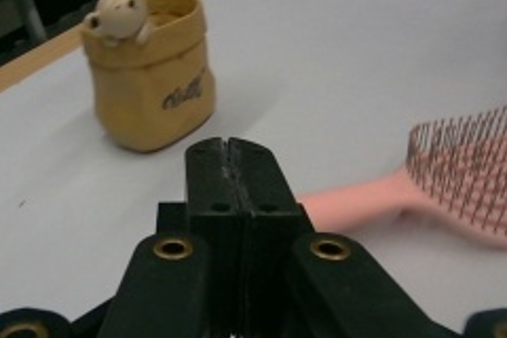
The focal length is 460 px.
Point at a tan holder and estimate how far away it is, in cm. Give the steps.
Pixel: (153, 77)
Edges: (94, 81), (206, 60)
Size in the image = √((206 − 94)² + (81 − 60)²) = 114 px
Physical size ≈ 7.2 cm
Depth = focal length × physical size / size in the image = 460 × 7.2 / 114 = 29.1 cm
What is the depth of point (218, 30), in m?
0.437
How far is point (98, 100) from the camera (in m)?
0.296
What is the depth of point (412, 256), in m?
0.214
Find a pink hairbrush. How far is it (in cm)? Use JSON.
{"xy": [501, 170], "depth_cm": 22.9}
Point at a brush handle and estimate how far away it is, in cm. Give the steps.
Pixel: (345, 208)
Edges: (357, 185), (367, 221)
Size in the image = √((367 − 357)² + (221 − 185)²) = 37 px
Physical size ≈ 1.8 cm
Depth = focal length × physical size / size in the image = 460 × 1.8 / 37 = 22.4 cm
